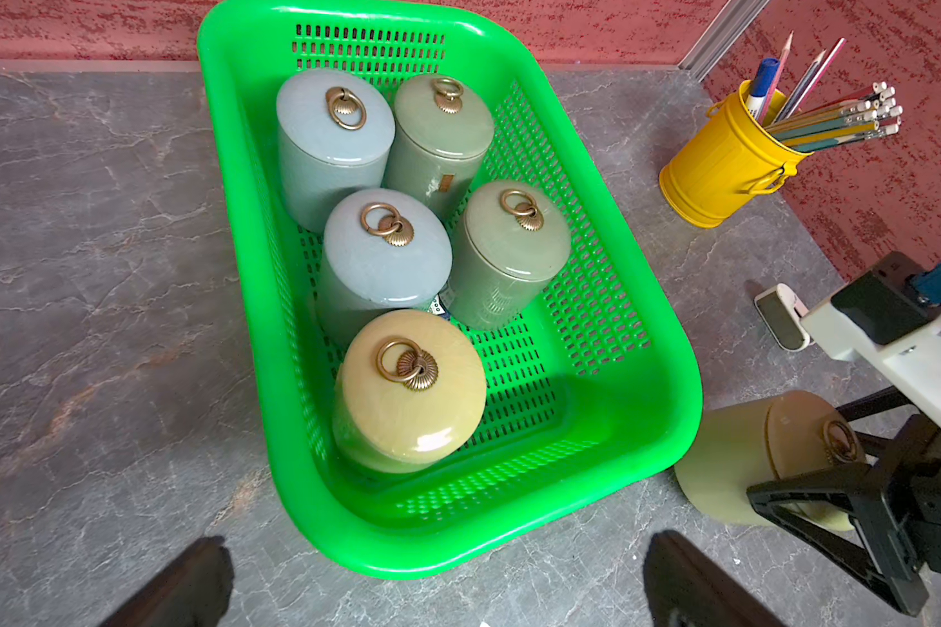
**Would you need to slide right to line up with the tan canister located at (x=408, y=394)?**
No.

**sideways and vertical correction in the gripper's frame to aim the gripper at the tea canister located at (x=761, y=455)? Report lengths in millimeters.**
Right 207 mm, down 114 mm.

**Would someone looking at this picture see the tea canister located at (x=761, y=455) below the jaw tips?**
No.

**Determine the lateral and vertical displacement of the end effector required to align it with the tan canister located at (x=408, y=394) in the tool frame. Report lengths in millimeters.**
Left 14 mm, down 46 mm.

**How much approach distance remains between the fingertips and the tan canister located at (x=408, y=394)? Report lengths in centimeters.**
11.5 cm.

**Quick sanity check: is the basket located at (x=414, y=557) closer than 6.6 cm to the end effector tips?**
No.

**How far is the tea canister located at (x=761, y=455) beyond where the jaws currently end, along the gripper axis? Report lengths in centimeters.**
14.5 cm.

